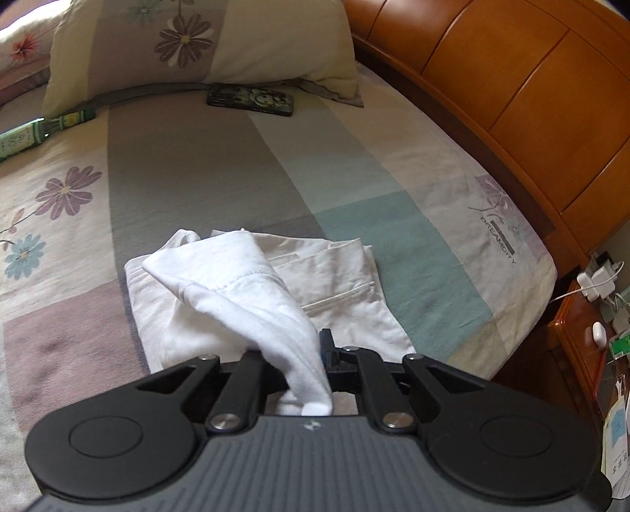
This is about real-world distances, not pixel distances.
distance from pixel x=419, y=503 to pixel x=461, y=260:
41.1 centimetres
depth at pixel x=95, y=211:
28.6 centimetres
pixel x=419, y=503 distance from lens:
3.5 centimetres
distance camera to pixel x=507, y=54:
43.5 centimetres
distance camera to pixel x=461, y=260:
39.1 centimetres
